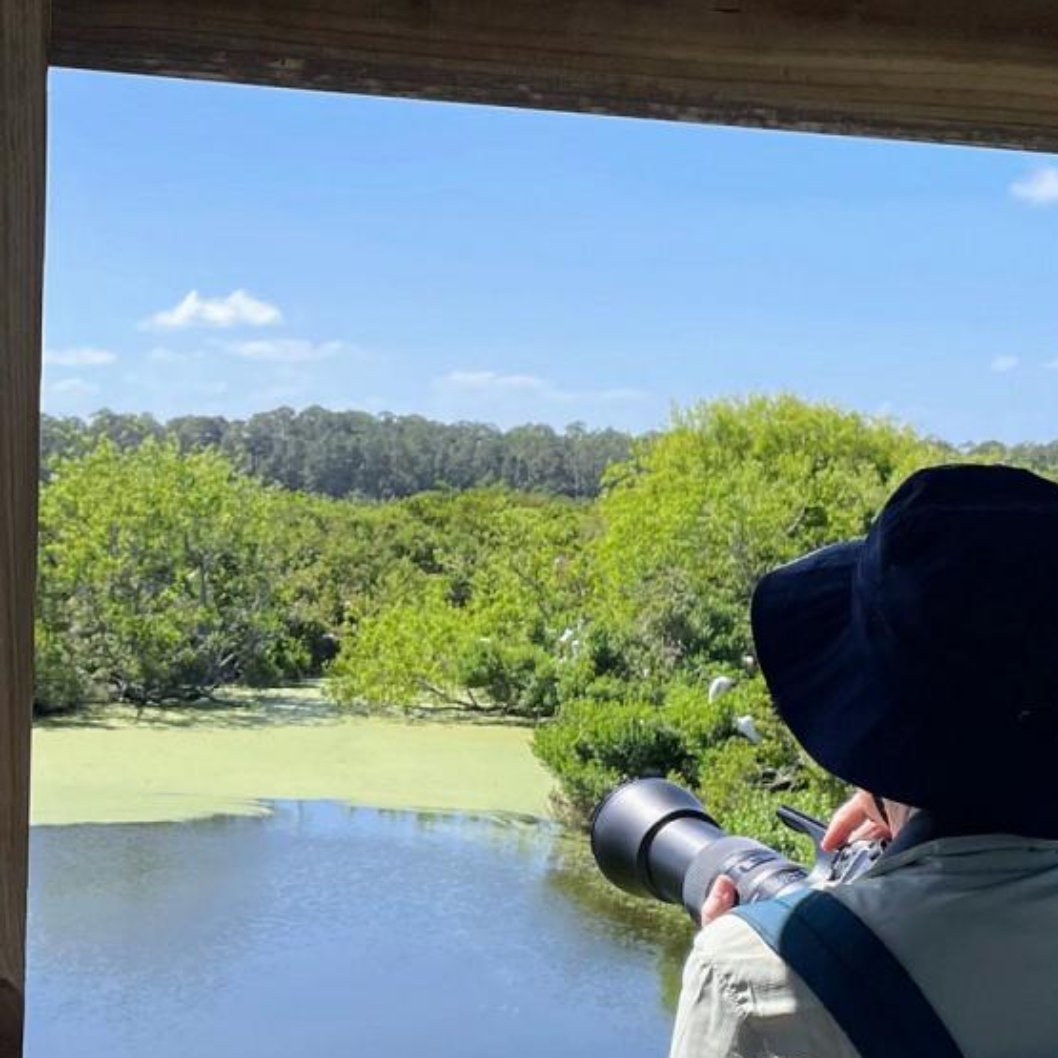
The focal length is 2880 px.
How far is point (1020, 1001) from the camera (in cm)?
191.4
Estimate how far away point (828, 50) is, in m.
2.409
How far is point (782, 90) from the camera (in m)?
2.402
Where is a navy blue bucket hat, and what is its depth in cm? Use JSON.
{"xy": [973, 660], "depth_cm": 193.8}
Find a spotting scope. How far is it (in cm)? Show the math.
Location: (702, 849)
Edge pixels: (588, 832), (862, 872)
Span in pixels = √((862 − 588)² + (872 − 832)²) = 277 px
Real span ≈ 23.6 cm
Distance from the camera = focal length × real span / span in pixels = 2880 × 23.6 / 277 = 245.4 cm
